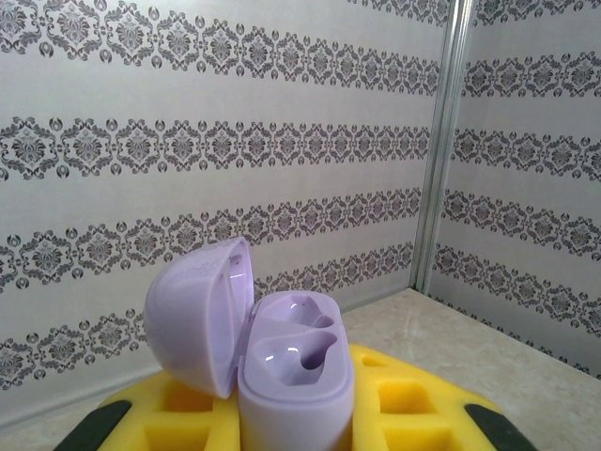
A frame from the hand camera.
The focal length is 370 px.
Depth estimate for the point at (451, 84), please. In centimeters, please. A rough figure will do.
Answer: Approximately 78 cm
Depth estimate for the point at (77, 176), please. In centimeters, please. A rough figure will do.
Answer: Approximately 46 cm
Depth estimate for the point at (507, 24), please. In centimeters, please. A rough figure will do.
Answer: Approximately 69 cm
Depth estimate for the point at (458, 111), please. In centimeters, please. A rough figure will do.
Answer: Approximately 80 cm
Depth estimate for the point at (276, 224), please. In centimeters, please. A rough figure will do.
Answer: Approximately 65 cm
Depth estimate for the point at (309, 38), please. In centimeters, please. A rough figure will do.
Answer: Approximately 59 cm
